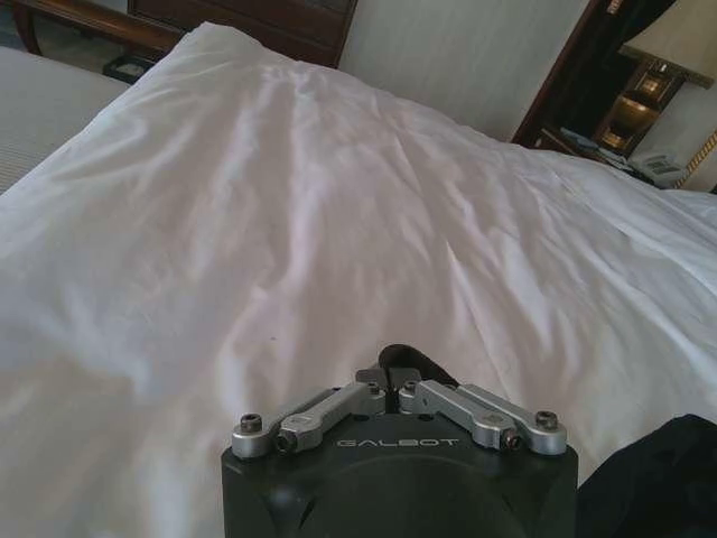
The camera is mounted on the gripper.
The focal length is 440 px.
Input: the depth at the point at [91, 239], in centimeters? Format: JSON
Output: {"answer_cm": 34}
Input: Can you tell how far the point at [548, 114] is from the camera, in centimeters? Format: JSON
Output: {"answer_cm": 321}
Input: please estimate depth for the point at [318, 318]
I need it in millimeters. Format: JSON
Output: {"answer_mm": 386}
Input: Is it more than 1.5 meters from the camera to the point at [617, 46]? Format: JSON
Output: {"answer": true}
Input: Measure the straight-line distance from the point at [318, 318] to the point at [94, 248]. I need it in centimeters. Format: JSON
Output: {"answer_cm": 18}
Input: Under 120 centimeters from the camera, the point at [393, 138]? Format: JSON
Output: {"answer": true}
